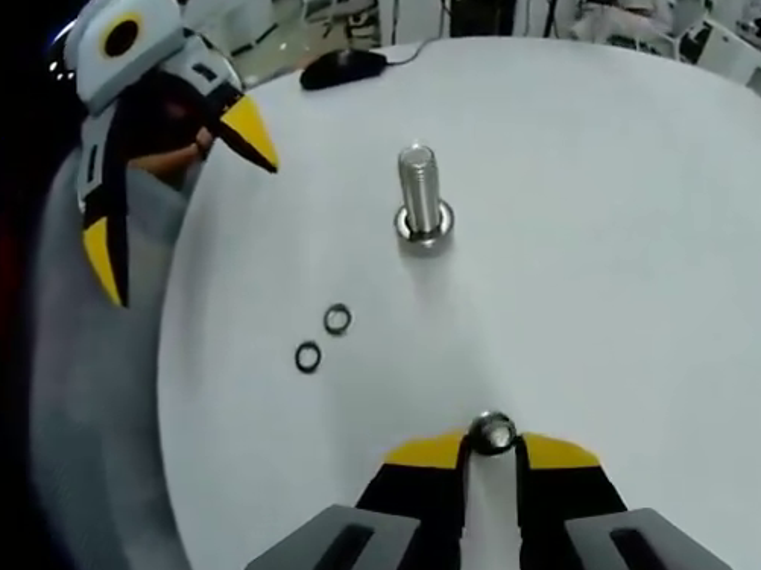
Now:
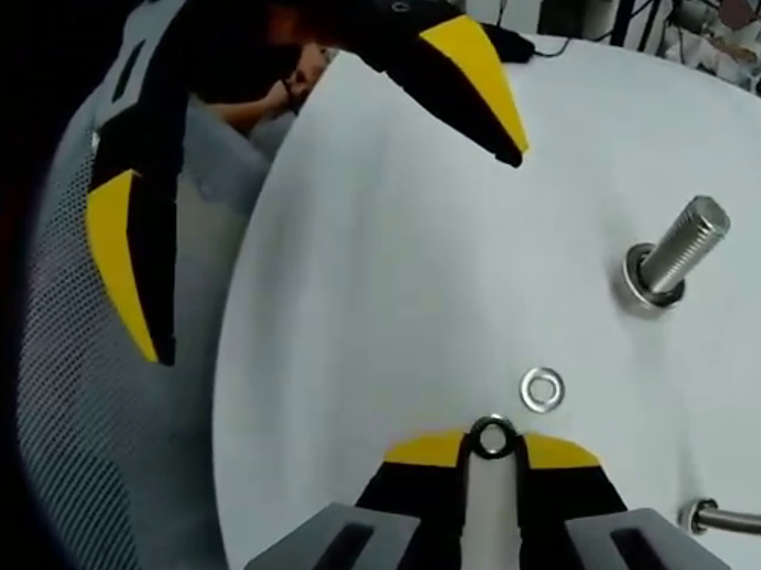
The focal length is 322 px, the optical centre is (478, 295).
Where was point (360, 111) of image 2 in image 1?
hidden
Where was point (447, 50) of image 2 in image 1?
[233, 125]
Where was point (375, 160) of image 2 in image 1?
[253, 184]
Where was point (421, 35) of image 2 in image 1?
[221, 119]
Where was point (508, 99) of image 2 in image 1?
[264, 137]
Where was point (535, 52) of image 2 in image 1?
[387, 63]
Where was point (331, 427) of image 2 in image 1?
[221, 364]
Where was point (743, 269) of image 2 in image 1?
[554, 201]
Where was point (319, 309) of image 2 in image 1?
[216, 291]
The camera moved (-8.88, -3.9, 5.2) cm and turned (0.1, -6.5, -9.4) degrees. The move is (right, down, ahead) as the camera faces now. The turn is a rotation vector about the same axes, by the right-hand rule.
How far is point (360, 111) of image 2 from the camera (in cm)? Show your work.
Same point in image 1: hidden, so can't triangulate
Depth by eye: about 22.2 cm
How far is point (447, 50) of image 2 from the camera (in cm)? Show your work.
Same point in image 1: (233, 125)
Lens distortion: too large to triangulate
Depth by eye: about 7.1 cm
